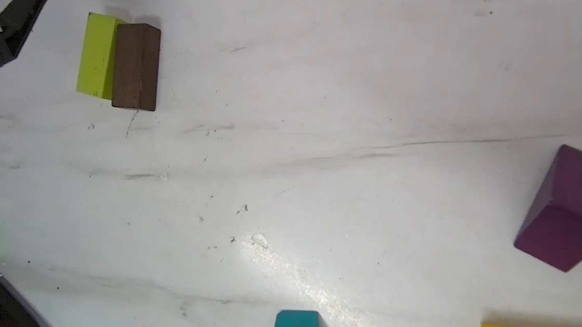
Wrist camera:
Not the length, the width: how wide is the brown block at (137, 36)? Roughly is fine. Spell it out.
Three centimetres.
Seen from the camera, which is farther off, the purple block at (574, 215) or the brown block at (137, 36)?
The brown block.
